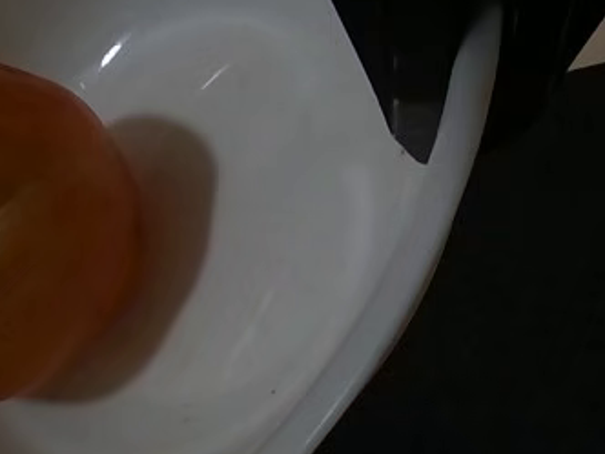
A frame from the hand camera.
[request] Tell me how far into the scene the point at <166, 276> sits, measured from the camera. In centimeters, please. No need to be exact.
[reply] Roughly 16 cm
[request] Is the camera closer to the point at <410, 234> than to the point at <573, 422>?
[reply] Yes
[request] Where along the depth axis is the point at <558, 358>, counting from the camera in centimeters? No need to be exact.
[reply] Roughly 49 cm
